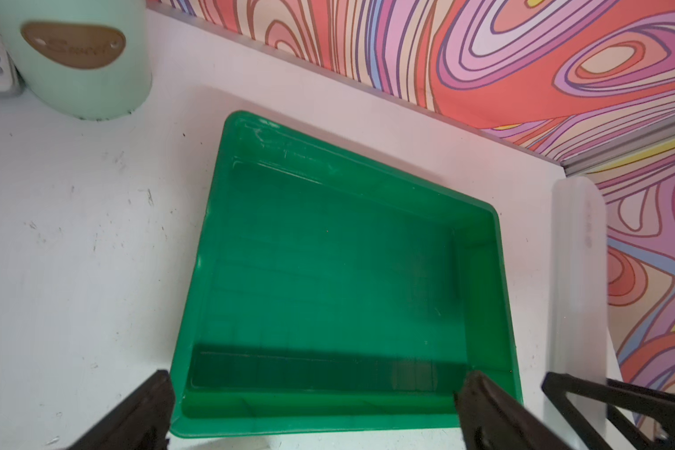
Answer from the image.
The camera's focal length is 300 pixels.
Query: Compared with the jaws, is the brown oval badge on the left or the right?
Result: left
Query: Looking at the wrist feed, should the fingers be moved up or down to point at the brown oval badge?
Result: up
